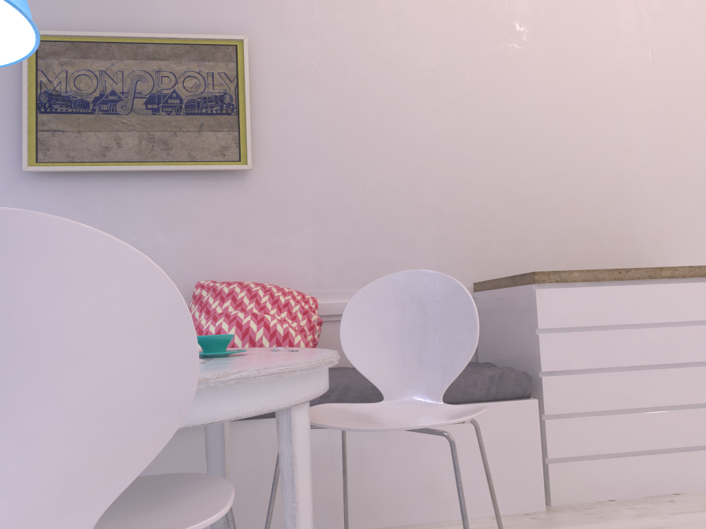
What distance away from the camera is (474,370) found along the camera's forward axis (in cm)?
217

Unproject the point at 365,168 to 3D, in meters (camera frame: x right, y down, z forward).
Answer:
(0.06, -0.46, 2.92)

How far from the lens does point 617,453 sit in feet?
7.42

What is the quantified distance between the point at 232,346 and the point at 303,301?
17.0 inches

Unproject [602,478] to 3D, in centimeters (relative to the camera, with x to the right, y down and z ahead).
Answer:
(91, 78, 222)

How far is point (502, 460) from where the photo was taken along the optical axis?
2123 mm

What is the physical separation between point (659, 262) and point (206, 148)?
230cm

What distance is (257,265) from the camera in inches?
110

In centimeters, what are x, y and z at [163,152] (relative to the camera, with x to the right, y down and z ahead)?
(-84, -50, 272)

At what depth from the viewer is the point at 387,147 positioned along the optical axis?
294cm

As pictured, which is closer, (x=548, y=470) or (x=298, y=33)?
(x=548, y=470)

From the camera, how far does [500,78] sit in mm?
3068

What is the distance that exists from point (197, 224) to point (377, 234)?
0.83 m

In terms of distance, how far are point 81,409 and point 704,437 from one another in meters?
2.33

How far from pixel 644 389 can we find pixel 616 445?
234mm

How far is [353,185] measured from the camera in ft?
9.52

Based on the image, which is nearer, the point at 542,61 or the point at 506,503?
the point at 506,503

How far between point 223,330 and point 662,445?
169cm

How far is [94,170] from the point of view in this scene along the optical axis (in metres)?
2.67

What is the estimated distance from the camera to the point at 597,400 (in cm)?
225

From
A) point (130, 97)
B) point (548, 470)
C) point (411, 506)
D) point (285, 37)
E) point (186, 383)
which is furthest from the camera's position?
point (285, 37)

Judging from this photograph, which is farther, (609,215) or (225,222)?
(609,215)

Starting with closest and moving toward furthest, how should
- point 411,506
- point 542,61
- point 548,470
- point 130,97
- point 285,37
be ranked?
point 411,506
point 548,470
point 130,97
point 285,37
point 542,61
